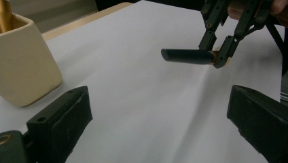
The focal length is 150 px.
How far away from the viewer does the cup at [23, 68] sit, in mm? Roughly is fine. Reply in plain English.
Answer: That's 196 millimetres.
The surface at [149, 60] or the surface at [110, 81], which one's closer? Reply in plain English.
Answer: Pretty sure it's the surface at [110, 81].
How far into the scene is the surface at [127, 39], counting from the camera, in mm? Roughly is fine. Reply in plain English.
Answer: It's 382 millimetres away.
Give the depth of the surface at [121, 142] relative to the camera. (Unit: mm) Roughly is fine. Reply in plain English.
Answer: Around 187 millimetres.
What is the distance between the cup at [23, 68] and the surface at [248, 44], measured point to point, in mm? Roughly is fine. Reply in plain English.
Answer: It's about 454 millimetres.
